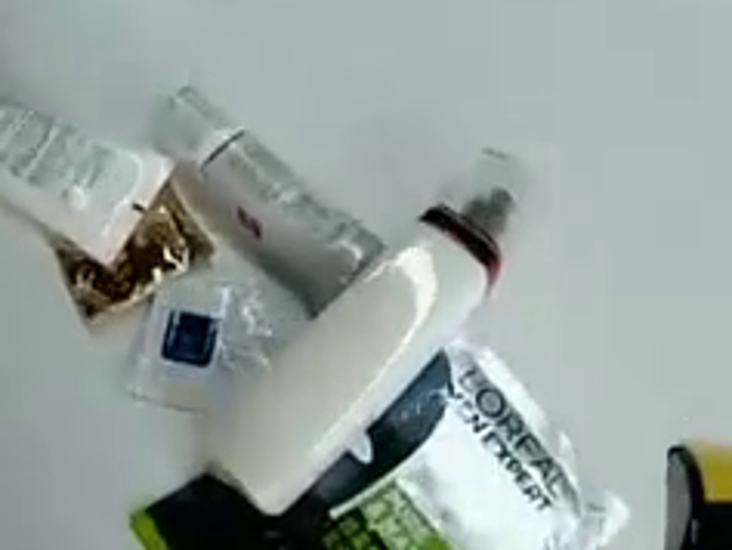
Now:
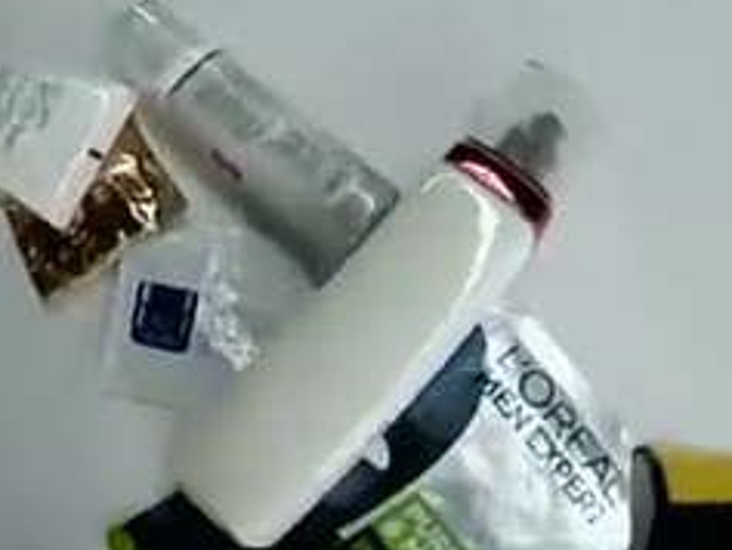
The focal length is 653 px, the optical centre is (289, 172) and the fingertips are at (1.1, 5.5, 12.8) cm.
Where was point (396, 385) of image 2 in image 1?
[378, 386]
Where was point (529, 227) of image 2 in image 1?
[485, 275]
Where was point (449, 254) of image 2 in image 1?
[417, 294]
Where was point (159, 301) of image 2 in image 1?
[186, 325]
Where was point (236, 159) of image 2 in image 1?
[258, 215]
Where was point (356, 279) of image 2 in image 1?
[342, 311]
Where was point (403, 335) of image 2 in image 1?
[384, 347]
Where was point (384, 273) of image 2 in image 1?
[364, 307]
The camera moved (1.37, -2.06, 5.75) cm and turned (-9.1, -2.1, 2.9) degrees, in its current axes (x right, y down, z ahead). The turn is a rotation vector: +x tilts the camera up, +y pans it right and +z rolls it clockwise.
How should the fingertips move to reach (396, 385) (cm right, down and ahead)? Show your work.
Match in image 1: (378, 386)
Lens distortion: small
Corrected for the turn = (378, 386) rotated by (9.1, 2.1, -2.9) degrees = (407, 272)
Parallax in y = 272 - 385 = -113 px
Pixels from centre = 272 - 172 = 100 px
Depth = (focal length · move down - pixels from centre · move ahead) / parallax = (653 · (-2.06) - 100 · 5.75) / (-113) = (-1345.18 - 575) / (-113) = -1920.18 / (-113) = 17.0 cm
Right of the camera ≈ 2.9 cm
Down from the camera ≈ 5.8 cm
Offset = (right, down, depth) - fingertips = (2.9, 5.8, 17.0) - (1.1, 5.5, 12.8) = (1.8, 0.3, 4.2) cm
Between the fingers? no
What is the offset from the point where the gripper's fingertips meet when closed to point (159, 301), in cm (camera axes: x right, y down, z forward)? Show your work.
Match in image 1: (186, 325)
Lens distortion: small
Corrected for the turn = (186, 325) rotated by (9.1, 2.1, -2.9) degrees = (218, 222)
Parallax in y = 222 - 301 = -79 px
Pixels from centre = 222 - 172 = 50 px
Depth = (focal length · move down - pixels from centre · move ahead) / parallax = (653 · (-2.06) - 50 · 5.75) / (-79) = (-1345.18 - 287.5) / (-79) = -1632.68 / (-79) = 20.7 cm
Right of the camera ≈ -4.3 cm
Down from the camera ≈ 4.2 cm
Offset = (right, down, depth) - fingertips = (-4.3, 4.2, 20.7) - (1.1, 5.5, 12.8) = (-5.4, -1.3, 7.9) cm
Between the fingers? no
